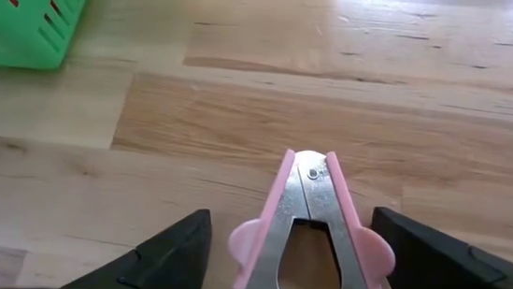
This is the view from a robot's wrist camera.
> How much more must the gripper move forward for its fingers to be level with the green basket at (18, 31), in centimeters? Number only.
2.2
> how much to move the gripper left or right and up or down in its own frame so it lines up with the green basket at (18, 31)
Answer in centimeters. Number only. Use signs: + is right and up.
(-10.0, 6.4)
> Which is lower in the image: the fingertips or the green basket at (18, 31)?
the fingertips
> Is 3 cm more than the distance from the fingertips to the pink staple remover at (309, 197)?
yes
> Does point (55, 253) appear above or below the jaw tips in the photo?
below
